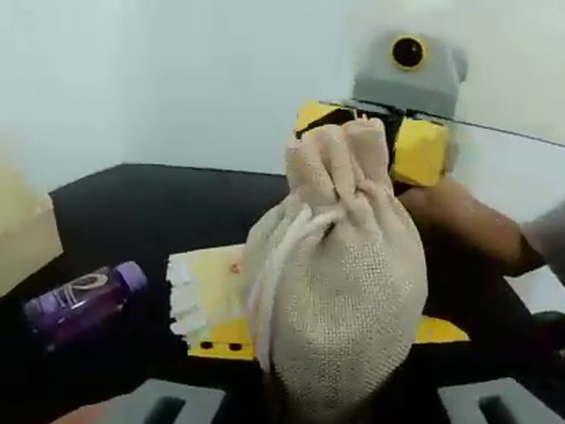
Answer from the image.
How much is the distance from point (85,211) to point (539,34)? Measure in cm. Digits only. 93.8
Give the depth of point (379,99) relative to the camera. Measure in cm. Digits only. 18.3
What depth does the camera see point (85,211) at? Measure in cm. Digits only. 35.9
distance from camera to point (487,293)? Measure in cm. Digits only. 21.5
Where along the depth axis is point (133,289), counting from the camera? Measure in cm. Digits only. 19.9
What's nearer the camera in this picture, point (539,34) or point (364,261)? point (364,261)
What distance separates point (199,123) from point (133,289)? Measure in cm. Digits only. 45.1
